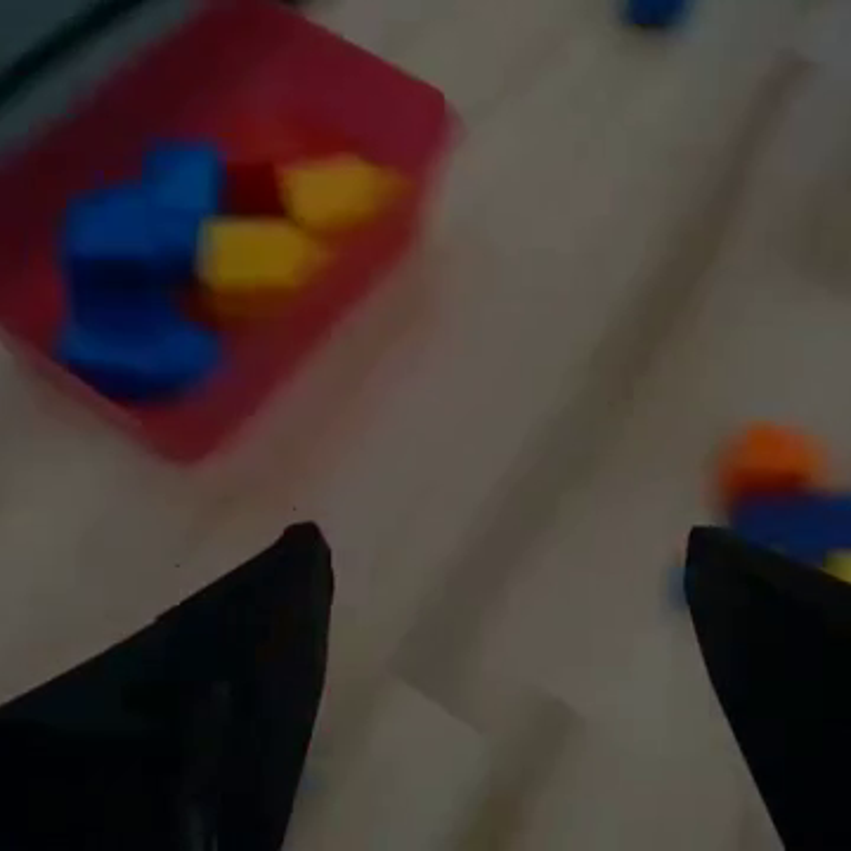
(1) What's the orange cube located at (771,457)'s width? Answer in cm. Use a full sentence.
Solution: The width across the orange cube located at (771,457) works out to 3.6 centimetres.
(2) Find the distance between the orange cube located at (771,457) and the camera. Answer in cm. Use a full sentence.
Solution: From where the picture was taken, the orange cube located at (771,457) is about 29.7 centimetres away.
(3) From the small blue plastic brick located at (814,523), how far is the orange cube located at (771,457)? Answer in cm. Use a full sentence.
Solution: The distance of the small blue plastic brick located at (814,523) from the orange cube located at (771,457) is about 3.5 centimetres.
